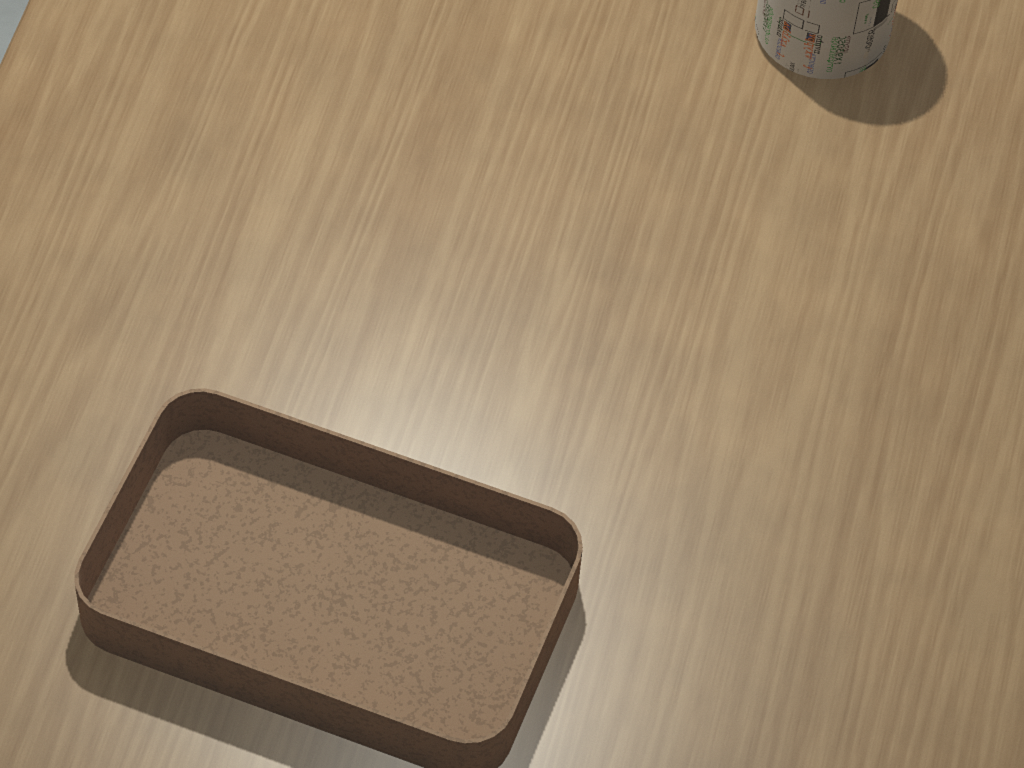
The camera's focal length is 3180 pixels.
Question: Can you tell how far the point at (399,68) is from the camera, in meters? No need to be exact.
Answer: 1.9

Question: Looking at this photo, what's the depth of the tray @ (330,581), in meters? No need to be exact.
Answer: 1.7

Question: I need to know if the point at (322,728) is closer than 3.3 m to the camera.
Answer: yes

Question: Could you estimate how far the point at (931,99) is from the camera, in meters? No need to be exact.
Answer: 1.9

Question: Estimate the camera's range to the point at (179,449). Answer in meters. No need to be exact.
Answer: 1.7

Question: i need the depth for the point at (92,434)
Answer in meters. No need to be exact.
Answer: 1.7

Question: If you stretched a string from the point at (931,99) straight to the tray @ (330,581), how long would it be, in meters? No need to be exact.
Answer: 0.5

